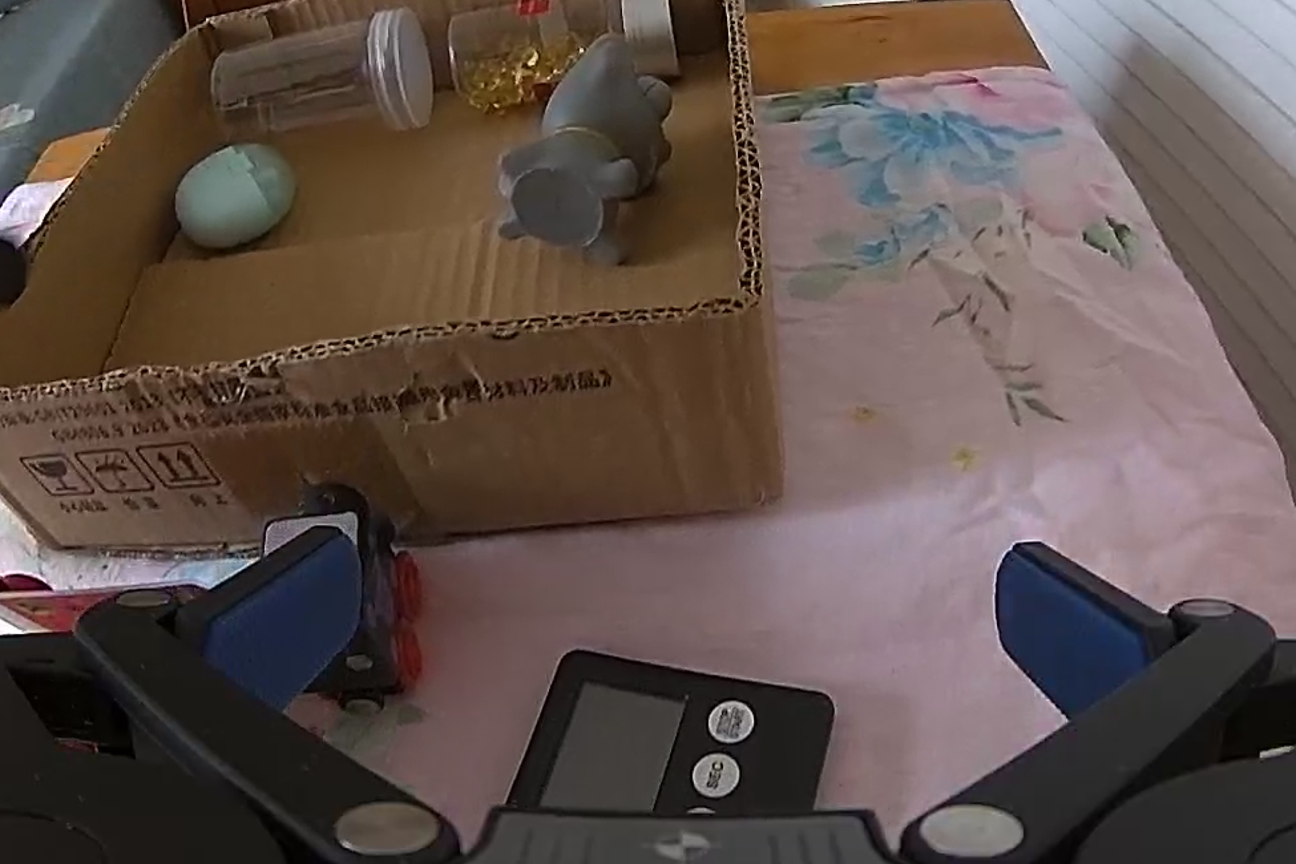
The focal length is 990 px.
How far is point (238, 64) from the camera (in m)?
0.39
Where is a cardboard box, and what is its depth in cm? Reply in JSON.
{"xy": [165, 395], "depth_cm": 22.7}
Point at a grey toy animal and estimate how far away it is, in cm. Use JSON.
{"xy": [600, 148], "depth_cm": 30.8}
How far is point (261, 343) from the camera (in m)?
0.32
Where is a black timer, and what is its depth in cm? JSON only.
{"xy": [630, 737], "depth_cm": 21.7}
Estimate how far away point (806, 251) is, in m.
0.34
